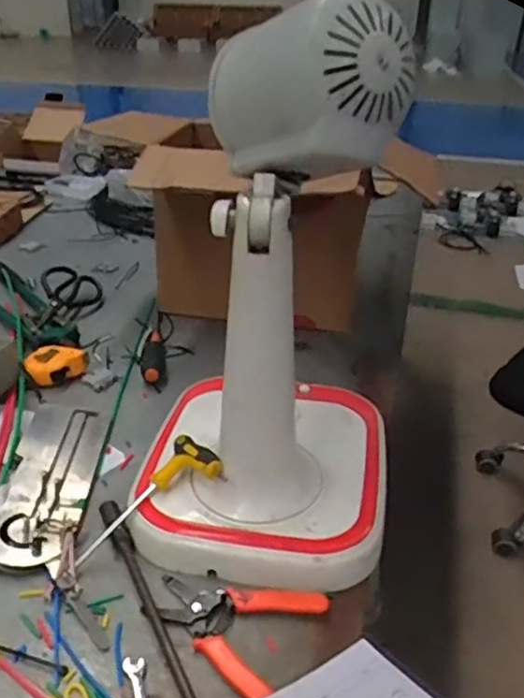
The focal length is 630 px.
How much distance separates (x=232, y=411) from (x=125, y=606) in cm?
19.5

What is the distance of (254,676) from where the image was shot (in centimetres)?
47.1

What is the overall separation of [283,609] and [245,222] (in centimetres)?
32.5

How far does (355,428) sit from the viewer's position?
2.298 ft

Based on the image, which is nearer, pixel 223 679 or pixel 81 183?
pixel 223 679

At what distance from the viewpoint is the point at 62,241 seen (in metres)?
1.355

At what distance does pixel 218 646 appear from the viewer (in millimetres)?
495

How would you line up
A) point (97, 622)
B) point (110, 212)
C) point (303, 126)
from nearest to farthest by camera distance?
1. point (303, 126)
2. point (97, 622)
3. point (110, 212)

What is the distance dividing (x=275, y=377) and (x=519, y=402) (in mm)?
882

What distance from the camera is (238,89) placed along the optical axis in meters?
0.494

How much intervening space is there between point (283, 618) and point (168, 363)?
0.468 m

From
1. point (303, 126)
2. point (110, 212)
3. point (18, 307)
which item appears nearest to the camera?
point (303, 126)

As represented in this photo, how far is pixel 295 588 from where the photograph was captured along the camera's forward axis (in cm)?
55.1

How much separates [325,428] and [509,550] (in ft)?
2.968

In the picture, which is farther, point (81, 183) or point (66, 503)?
point (81, 183)

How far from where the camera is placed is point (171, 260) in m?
0.986

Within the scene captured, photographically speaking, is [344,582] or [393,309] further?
[393,309]

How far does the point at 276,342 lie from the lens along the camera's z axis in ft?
1.721

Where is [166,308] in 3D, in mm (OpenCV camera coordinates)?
(-161, -68, 1050)

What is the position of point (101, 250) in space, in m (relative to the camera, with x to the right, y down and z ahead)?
(-0.335, -0.205, 1.310)

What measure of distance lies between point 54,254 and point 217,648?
987mm

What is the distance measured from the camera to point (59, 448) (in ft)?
2.271

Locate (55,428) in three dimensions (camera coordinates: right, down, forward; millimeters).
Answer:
(-246, 95, 735)
